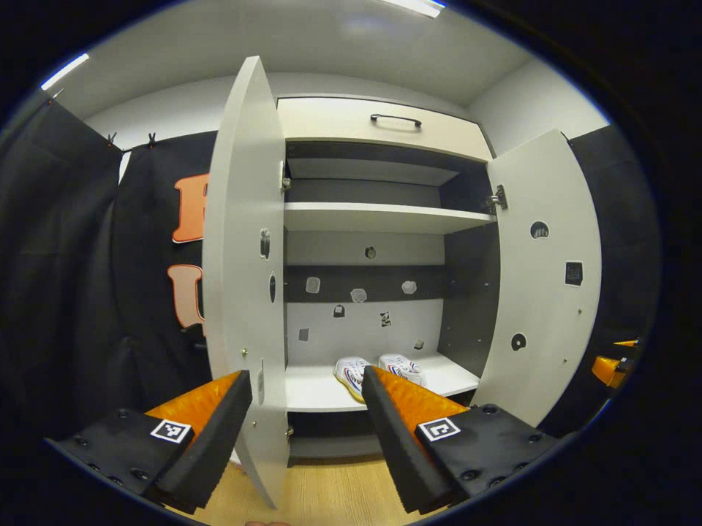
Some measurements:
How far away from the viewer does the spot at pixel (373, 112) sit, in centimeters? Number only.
45.6
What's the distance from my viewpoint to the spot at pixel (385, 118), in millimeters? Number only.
463
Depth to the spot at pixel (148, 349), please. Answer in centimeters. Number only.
56.2
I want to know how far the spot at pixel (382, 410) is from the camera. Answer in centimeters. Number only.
9.4
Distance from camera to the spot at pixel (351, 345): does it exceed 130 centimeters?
No.
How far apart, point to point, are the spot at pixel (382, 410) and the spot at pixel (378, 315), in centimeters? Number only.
65.7
